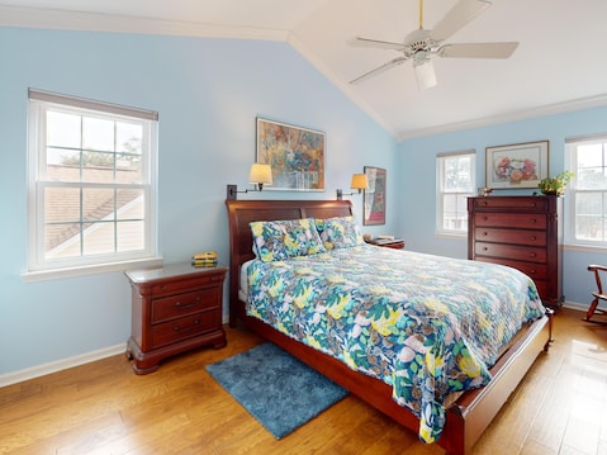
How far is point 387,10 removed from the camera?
3015 millimetres

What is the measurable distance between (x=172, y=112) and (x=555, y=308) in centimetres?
458

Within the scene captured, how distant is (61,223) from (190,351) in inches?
55.9

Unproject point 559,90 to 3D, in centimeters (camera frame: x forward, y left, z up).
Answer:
(369, -286, 154)

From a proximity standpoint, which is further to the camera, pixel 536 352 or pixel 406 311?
pixel 536 352

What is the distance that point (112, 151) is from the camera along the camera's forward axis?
8.52ft

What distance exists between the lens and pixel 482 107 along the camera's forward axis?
4283mm

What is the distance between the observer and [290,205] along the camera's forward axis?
3.67m

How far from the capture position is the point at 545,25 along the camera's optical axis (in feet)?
9.59

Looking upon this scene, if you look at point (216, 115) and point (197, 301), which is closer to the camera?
point (197, 301)

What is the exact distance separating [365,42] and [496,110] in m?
2.94

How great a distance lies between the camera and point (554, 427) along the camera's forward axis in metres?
1.84

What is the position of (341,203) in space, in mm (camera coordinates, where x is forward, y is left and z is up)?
(4323, -500, 326)

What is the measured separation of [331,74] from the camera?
13.8 feet

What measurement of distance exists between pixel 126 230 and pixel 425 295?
2.41 metres

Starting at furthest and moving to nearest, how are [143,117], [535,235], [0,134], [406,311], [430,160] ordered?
[430,160]
[535,235]
[143,117]
[0,134]
[406,311]

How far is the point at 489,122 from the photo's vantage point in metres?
4.49

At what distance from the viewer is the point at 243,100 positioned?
3327mm

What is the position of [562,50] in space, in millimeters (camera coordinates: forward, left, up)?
(3153, -2470, 1703)

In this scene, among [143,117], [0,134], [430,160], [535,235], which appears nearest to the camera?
[0,134]

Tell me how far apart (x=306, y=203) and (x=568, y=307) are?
3.41 meters

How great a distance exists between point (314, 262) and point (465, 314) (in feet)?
4.24

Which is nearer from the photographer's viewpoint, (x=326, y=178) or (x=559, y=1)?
(x=559, y=1)
